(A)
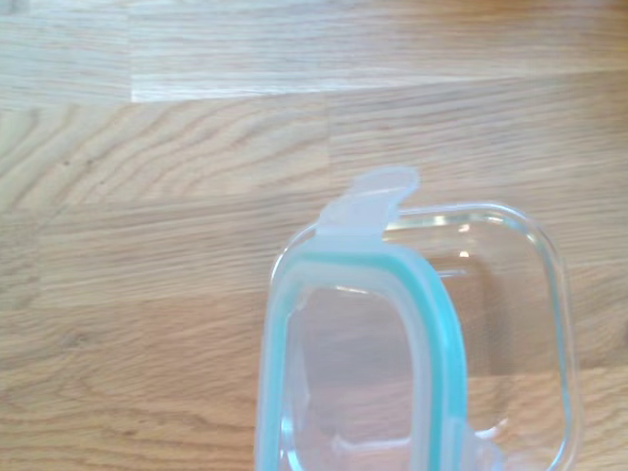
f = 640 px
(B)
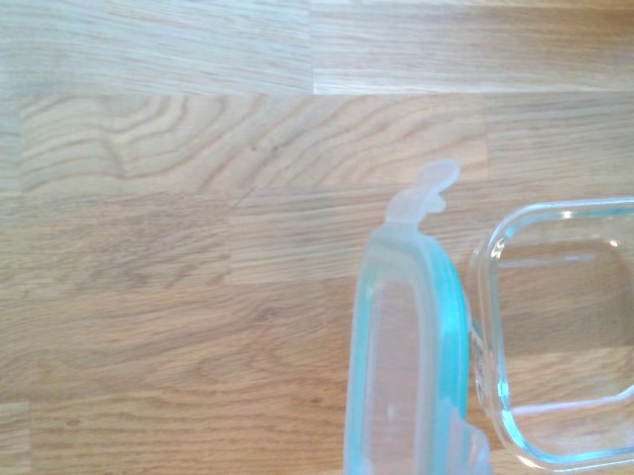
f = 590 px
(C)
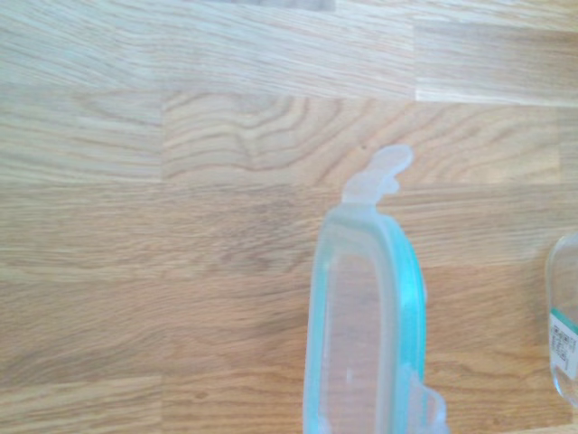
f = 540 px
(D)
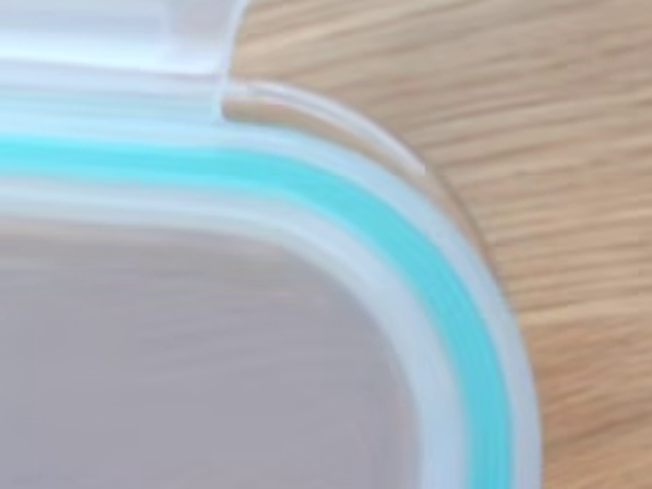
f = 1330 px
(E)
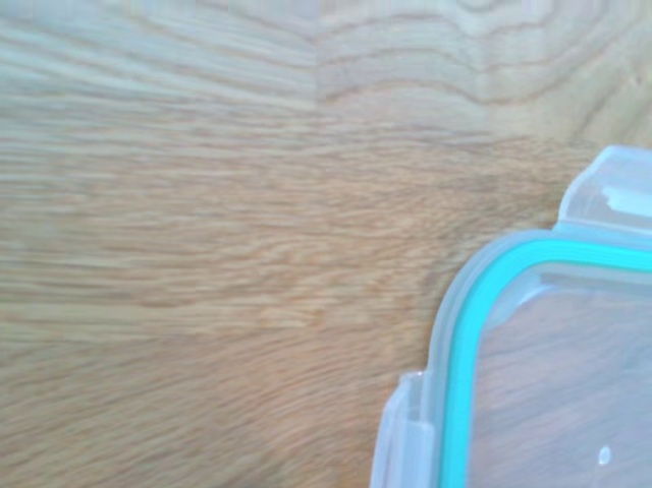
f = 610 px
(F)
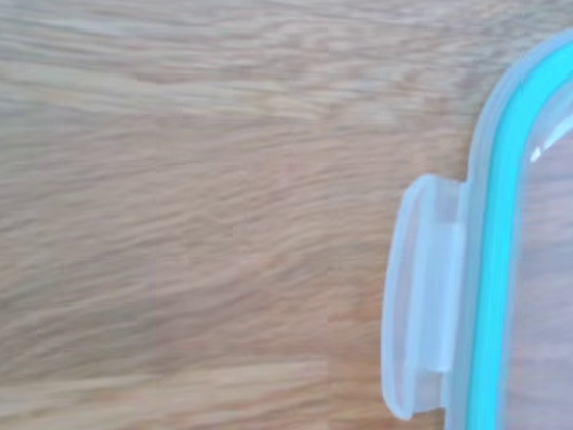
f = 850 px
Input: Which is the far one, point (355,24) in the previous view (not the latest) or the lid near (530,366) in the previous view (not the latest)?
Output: The lid near (530,366) in the previous view (not the latest) is the farther one.
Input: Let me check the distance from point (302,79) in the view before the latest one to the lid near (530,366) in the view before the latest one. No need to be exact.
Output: Roughly 105 millimeters.
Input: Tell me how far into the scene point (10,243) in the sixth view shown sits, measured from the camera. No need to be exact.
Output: Depth: 160 millimeters.
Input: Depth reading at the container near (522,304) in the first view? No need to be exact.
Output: Depth: 324 millimeters.
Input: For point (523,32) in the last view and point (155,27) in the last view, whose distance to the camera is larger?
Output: It's point (523,32) in the last view.
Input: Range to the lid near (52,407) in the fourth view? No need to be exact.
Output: Maybe 223 millimeters.
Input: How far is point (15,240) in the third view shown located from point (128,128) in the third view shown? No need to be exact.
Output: Best guess: 79 millimeters.
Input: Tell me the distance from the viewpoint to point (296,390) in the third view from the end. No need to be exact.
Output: Depth: 216 millimeters.
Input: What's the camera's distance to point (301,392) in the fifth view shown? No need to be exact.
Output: About 145 millimeters from the camera.
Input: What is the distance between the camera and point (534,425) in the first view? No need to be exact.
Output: Around 319 millimeters.
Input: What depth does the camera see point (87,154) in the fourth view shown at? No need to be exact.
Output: Point (87,154) in the fourth view shown sits about 216 millimeters away.
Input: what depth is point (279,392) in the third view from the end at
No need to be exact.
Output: Close to 216 millimeters.
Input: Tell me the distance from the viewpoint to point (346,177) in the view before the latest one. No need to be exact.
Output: I'd say 149 millimeters.
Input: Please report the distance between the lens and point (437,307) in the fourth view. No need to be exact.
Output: Looks like 212 millimeters.
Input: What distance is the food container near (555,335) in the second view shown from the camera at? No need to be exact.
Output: Roughly 342 millimeters.
